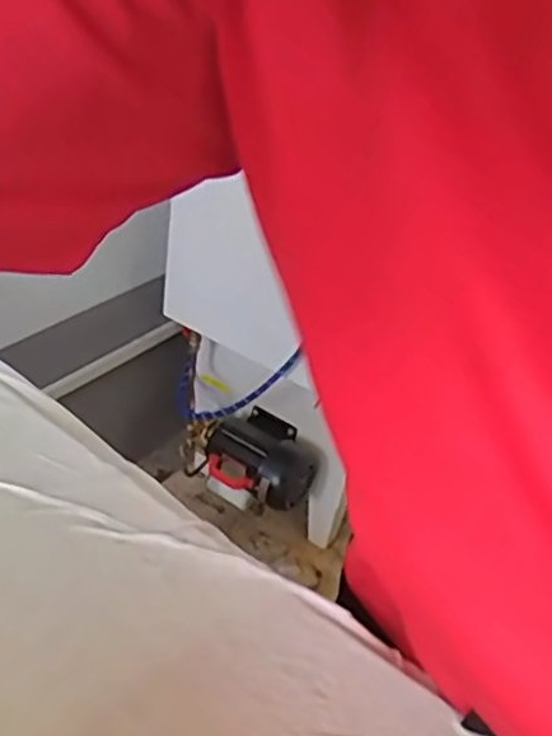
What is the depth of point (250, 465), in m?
1.48
